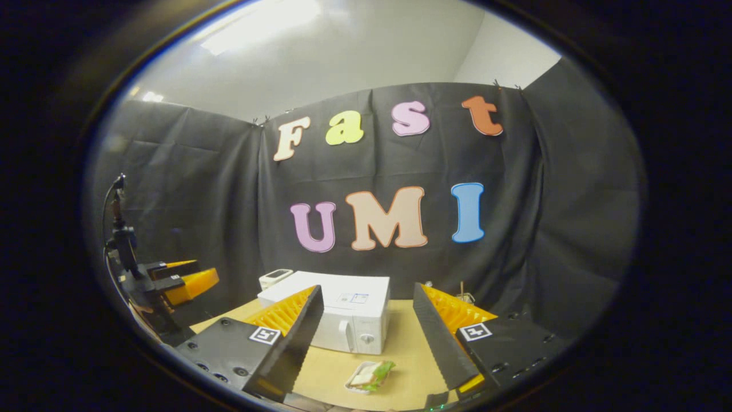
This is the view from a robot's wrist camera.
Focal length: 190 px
Which of these two is further from the camera: the spot at (487, 158), the microwave located at (343, 320)? Format: JSON
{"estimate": "spot at (487, 158)"}
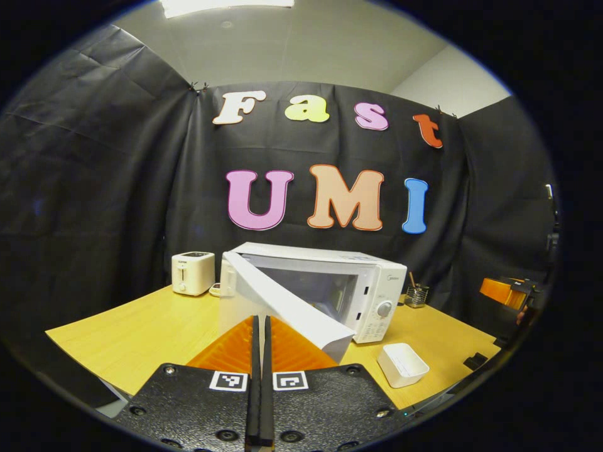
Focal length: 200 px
Which of these two is further from the camera: the white toaster located at (193, 273), the spot at (272, 107)? Format: JSON
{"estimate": "spot at (272, 107)"}
